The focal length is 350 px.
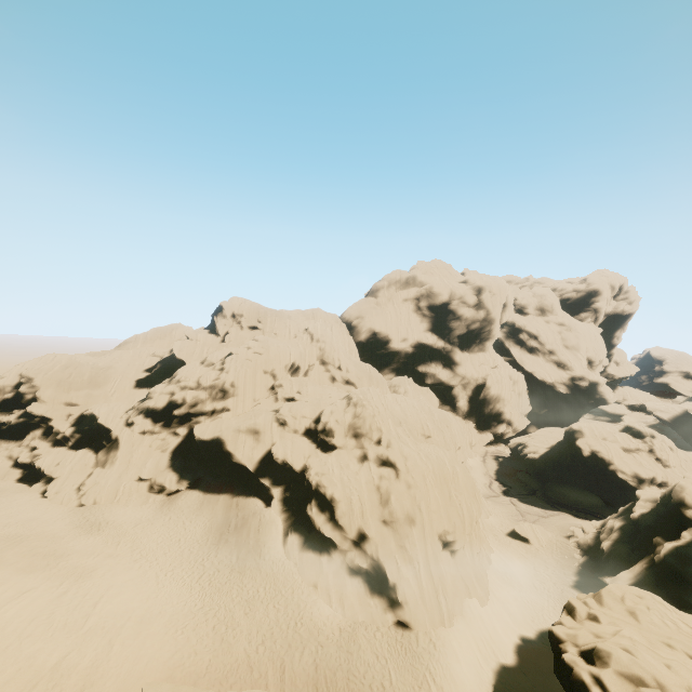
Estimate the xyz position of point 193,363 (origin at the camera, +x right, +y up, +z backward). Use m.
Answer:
(-22.87, -2.67, -51.72)

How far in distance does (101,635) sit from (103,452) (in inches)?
1195

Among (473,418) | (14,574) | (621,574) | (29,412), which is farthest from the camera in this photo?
(473,418)

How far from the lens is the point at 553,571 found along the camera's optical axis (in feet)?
116

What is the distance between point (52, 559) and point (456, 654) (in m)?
29.8

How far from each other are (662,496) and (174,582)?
45020mm

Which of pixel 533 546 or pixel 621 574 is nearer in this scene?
pixel 621 574

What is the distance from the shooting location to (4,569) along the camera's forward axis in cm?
2386

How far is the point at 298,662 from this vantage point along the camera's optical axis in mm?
20891

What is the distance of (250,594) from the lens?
2556 centimetres

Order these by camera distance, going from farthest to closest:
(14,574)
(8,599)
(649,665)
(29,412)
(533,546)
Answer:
(29,412) → (533,546) → (14,574) → (8,599) → (649,665)

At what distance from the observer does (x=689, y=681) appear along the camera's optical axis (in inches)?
380

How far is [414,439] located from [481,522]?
14.5 metres

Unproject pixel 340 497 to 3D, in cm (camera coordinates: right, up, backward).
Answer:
(-53, -1349, -3073)

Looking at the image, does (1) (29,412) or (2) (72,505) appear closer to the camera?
(2) (72,505)

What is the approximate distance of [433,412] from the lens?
179ft

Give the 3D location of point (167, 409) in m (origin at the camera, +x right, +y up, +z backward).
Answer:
(-24.39, -8.62, -47.16)

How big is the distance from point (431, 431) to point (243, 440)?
25692mm

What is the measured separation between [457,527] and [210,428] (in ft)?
99.9

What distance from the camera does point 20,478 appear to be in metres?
45.5

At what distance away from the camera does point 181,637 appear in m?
21.5

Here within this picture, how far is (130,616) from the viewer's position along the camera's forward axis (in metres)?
22.0
